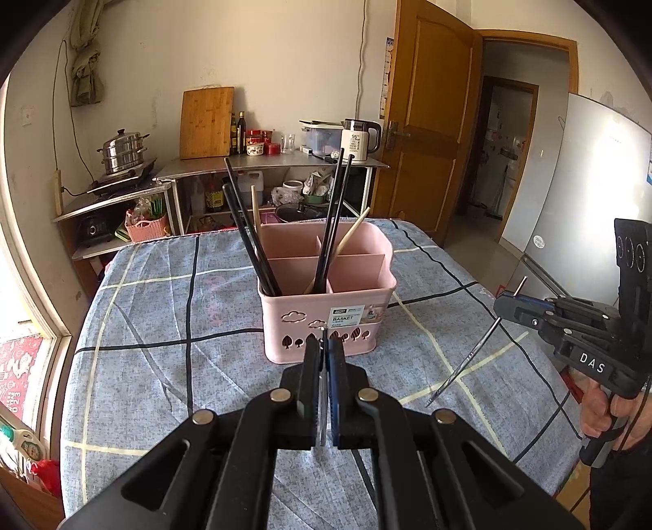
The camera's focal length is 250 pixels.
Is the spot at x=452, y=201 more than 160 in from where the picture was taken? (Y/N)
N.
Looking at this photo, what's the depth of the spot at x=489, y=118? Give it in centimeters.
232.8 cm.
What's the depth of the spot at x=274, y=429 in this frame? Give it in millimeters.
67 mm.
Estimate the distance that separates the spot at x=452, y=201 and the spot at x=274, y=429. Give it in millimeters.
2070 mm.
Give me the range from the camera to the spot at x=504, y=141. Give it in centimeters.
256.1 cm.
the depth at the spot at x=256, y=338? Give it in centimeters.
32.3 cm.
